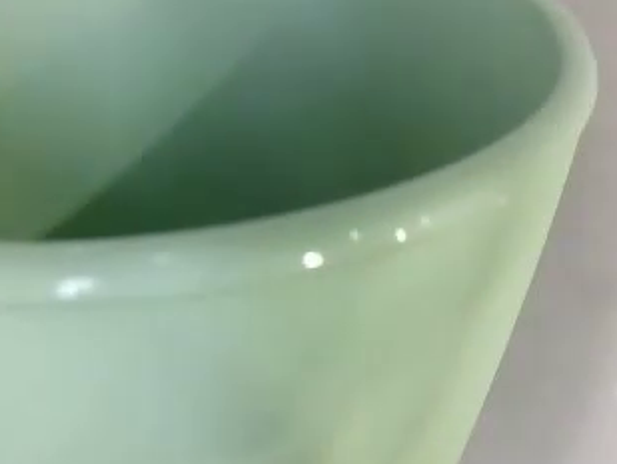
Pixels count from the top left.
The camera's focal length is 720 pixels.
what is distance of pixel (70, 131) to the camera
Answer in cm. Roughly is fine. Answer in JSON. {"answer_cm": 11}
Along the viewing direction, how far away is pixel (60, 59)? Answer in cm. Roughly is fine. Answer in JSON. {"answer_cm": 11}
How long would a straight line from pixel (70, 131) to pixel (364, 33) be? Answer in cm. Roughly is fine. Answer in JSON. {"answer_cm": 5}
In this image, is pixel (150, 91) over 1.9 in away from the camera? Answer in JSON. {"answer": true}
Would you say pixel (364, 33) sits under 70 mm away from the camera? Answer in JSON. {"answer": false}
